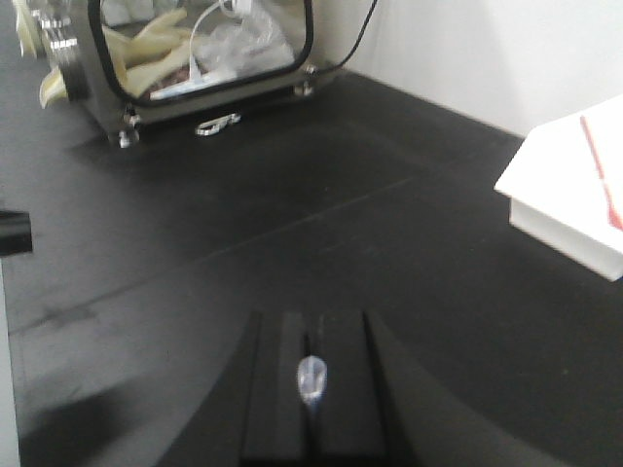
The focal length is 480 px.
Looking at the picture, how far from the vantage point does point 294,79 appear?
931 millimetres

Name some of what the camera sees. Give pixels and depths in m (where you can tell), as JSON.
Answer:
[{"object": "transparent chemical", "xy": [311, 379]}, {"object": "metal box", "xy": [195, 48], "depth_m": 0.838}]

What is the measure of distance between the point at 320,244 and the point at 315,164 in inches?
8.63

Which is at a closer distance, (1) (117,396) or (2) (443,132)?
(1) (117,396)

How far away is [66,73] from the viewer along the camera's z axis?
2.563ft

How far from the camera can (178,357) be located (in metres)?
0.447

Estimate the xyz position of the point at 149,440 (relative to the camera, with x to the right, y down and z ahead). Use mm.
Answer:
(-127, 174, 378)

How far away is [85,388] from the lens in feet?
1.385

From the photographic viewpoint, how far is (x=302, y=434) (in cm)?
7.7

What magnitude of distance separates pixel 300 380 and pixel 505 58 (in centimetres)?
76.5

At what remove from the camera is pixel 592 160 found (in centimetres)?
55.1

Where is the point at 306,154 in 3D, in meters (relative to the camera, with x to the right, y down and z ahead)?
(-0.009, -0.109, 0.804)

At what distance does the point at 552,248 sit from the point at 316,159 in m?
0.381

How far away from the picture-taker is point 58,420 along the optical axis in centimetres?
39.6

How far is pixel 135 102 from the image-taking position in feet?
2.568

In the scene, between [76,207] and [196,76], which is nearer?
[76,207]

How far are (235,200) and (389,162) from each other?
9.99 inches

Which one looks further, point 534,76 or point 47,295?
point 534,76
